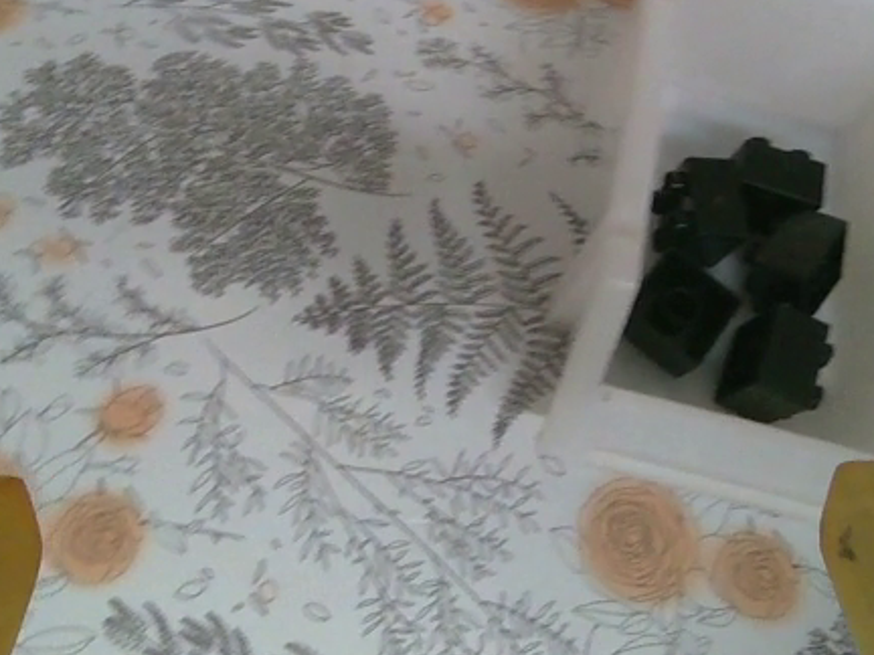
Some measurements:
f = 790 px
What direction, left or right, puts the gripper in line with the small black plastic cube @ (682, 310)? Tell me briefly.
My answer: right.
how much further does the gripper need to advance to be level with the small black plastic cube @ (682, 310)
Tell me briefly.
Approx. 164 millimeters.
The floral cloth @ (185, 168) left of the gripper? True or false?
True.
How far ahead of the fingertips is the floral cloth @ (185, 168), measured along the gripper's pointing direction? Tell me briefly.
214 millimeters from the fingertips.
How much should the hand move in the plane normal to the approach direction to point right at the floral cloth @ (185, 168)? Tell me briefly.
Move 91 millimeters left and 43 millimeters down.
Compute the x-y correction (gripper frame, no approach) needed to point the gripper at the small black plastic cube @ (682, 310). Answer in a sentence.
It's 91 millimeters right and 76 millimeters down in the gripper's frame.
